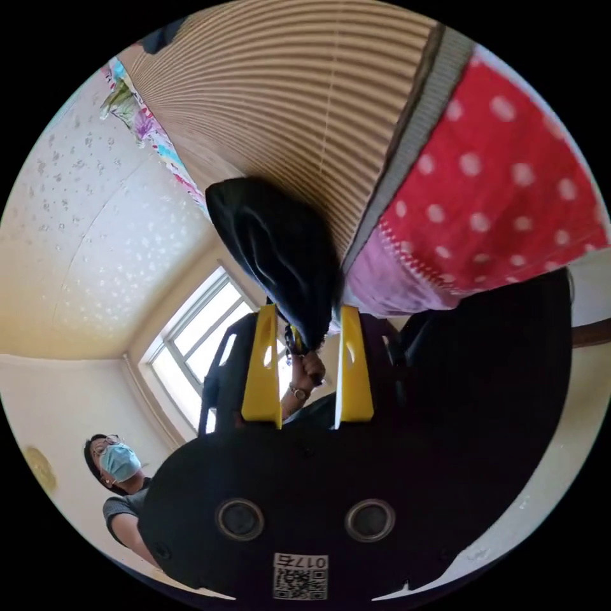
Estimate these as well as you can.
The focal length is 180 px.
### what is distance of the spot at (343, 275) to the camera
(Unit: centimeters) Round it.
I'd say 16 cm.

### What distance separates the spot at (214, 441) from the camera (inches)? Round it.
Looks like 2 in.

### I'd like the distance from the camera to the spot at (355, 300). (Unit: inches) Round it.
The camera is 7 in from the spot at (355, 300).

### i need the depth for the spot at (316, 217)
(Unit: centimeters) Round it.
Close to 11 cm.

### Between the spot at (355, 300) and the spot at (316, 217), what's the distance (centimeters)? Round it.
I get 9 cm.

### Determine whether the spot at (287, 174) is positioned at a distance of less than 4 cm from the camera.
No.

